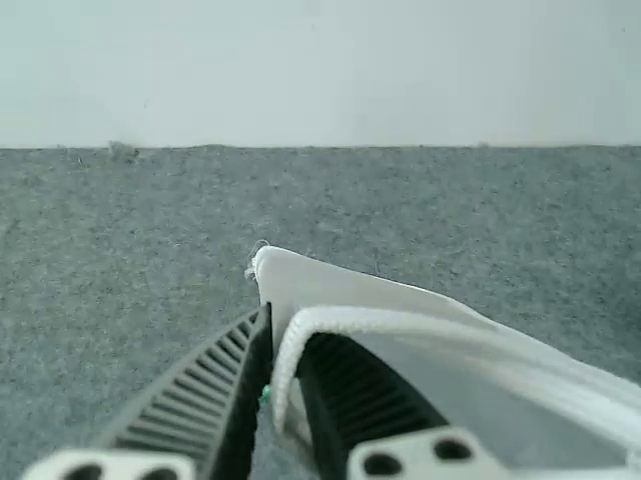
The surface at x=209, y=392 vs the surface at x=283, y=89, which is nearer the lens? surface at x=209, y=392
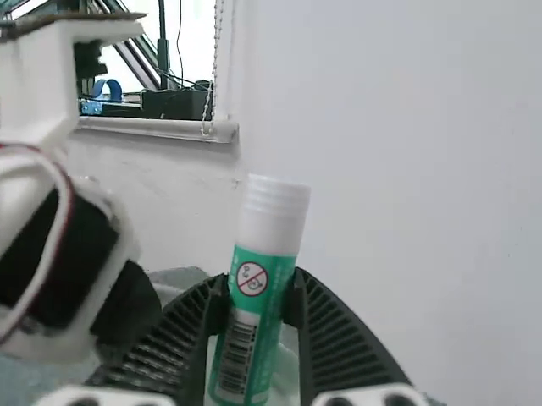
The surface at x=467, y=308 vs the surface at x=262, y=244, which is nearer the lens? surface at x=262, y=244
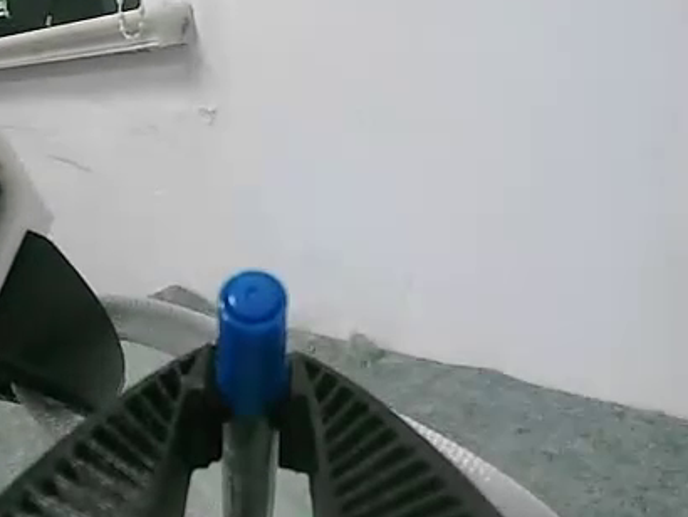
The surface at x=234, y=516 vs the blue-capped pen seen at x=252, y=324, which is nearer the lens? blue-capped pen seen at x=252, y=324
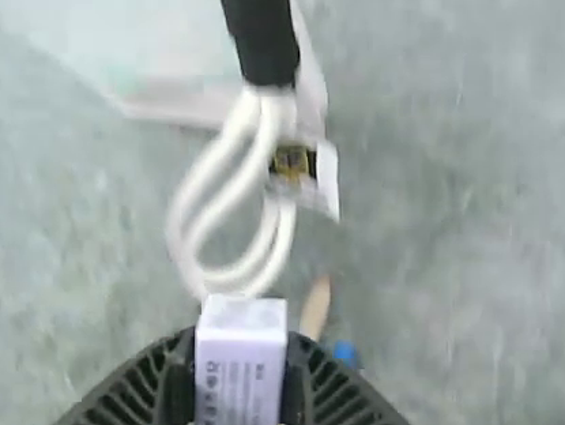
The surface at x=415, y=160 vs the surface at x=22, y=55, which is nearer the lens? surface at x=415, y=160
